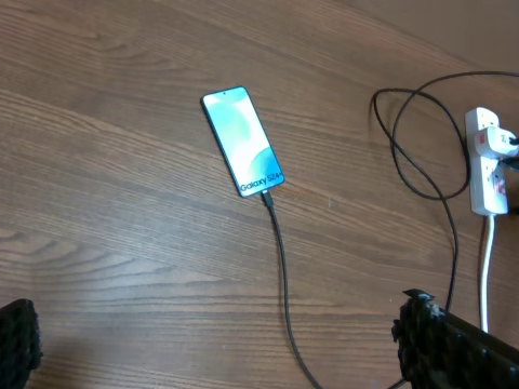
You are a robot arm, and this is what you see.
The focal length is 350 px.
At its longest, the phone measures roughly 15.5 centimetres.
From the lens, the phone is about 50.6 centimetres away.
